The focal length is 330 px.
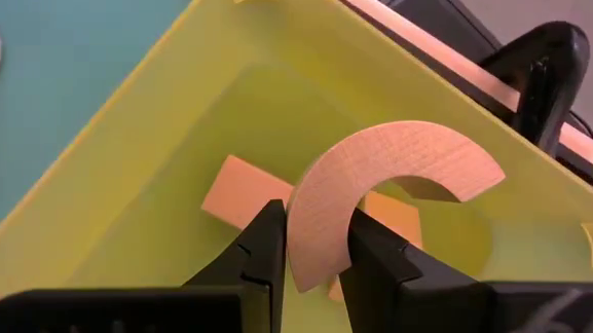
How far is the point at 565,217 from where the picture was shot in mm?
151

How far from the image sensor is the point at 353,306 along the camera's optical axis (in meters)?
0.09

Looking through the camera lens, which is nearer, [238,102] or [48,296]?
[48,296]

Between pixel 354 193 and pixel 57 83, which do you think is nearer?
pixel 354 193

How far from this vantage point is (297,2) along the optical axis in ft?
0.43

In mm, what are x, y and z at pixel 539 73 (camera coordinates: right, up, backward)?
(119, 46, -166)

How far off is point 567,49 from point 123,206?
0.23 m

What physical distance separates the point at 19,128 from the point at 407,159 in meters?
0.20

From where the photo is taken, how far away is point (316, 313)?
0.17 m

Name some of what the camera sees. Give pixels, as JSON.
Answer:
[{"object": "yellow-green tray", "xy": [144, 134]}]

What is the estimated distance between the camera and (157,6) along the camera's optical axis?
0.19 meters

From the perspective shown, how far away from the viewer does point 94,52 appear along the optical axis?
0.18m

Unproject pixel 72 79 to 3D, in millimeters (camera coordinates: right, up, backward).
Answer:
(-126, 49, -180)

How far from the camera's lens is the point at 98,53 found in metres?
0.18

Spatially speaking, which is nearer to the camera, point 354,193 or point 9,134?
point 354,193

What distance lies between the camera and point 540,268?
17.1cm

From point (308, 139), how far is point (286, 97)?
0.087 ft

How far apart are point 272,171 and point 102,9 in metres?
0.14
